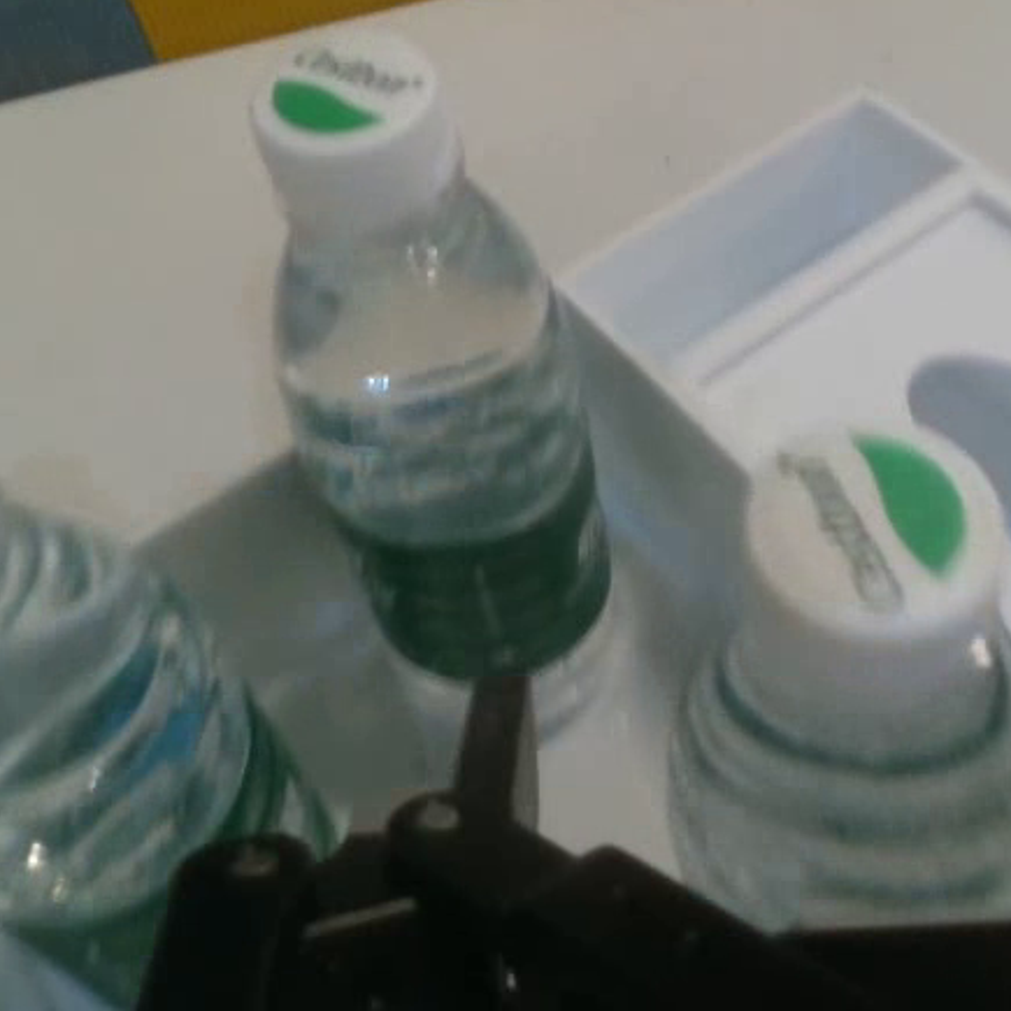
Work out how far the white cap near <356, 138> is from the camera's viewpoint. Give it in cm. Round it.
It's 23 cm away.
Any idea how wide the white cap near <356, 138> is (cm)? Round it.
Approximately 3 cm.
